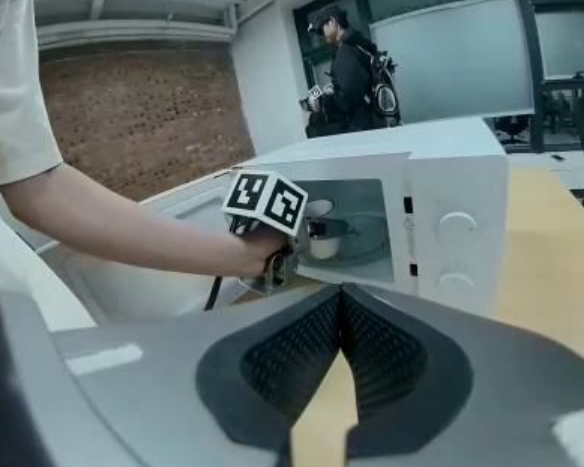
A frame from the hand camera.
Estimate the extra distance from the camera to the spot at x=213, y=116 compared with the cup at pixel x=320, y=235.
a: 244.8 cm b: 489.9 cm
a
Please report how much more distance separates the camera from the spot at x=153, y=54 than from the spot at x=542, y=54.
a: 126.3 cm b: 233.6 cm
a
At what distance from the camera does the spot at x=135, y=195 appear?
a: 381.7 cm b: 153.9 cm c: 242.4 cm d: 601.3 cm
c
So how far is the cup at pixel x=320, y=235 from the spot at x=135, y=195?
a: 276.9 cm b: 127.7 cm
a
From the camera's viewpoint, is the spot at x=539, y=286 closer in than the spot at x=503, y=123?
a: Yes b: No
a
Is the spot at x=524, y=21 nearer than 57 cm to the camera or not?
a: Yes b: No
b
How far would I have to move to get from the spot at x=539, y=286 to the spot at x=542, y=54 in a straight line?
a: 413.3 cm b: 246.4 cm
b
